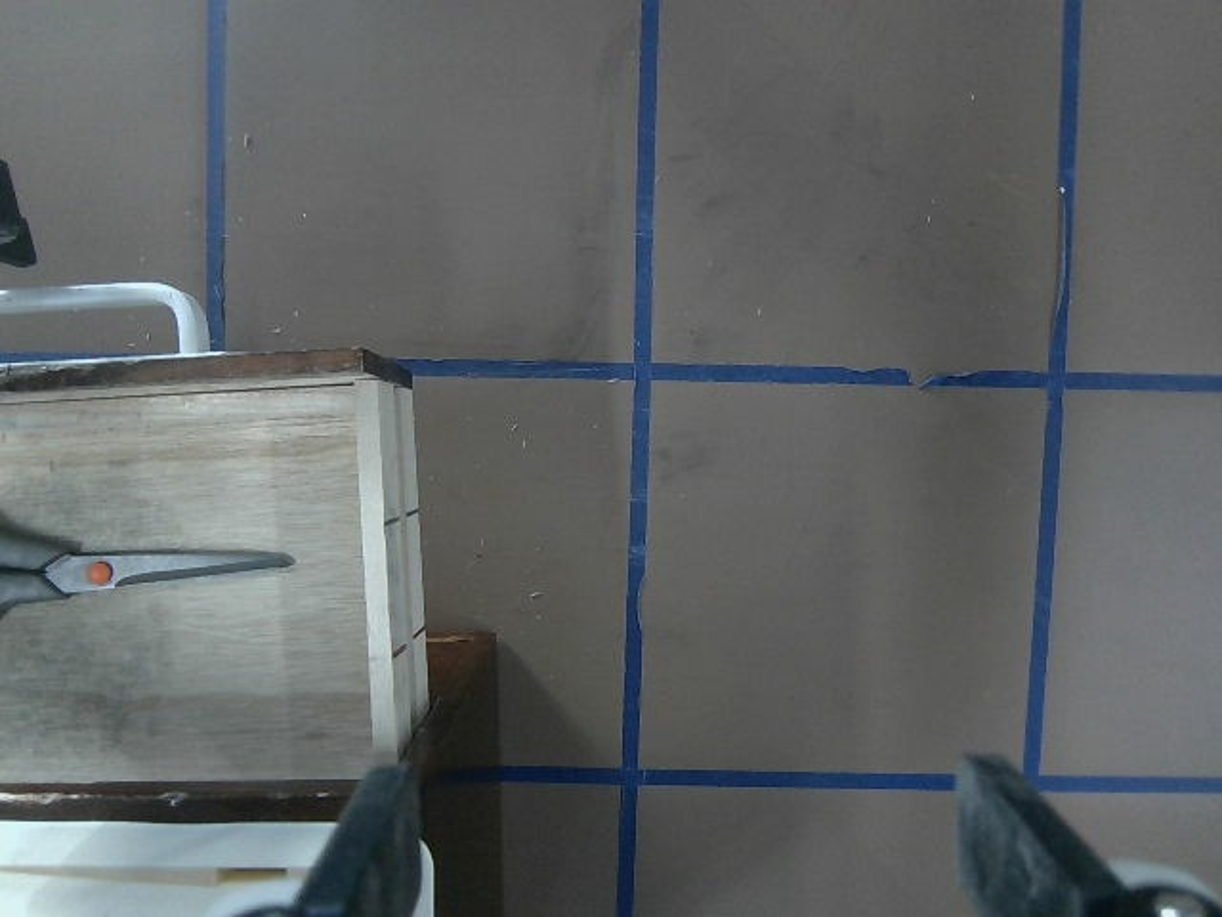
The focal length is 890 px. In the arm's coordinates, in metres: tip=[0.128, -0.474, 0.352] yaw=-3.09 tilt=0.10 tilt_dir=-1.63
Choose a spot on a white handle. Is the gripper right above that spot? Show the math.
White handle: at (31, 300)
Going straight down, the gripper lands at: (635, 556)
Error right in the image ~ -0.245 m
Error up in the image ~ 0.128 m
Image right, in the arm's axes = (cos(yaw), sin(yaw)) = (cos(-3.09), sin(-3.09)) = (-0.999, -0.052)
Image up, in the arm's axes = (-sin(yaw), cos(yaw)) = (0.052, -0.999)
Move = error right * image right + error up * image up = -0.245 * (-0.999, -0.052) + 0.128 * (0.052, -0.999) = (0.251, -0.115) m
Goal = tip + move = (0.128, -0.474) + (0.251, -0.115) = (0.379, -0.589) m
Distance to move = sqrt(0.251**2 + (-0.115)**2) = 0.276 m
Lined up (within 0.02 m)? 0.276 >= 0.02, so no
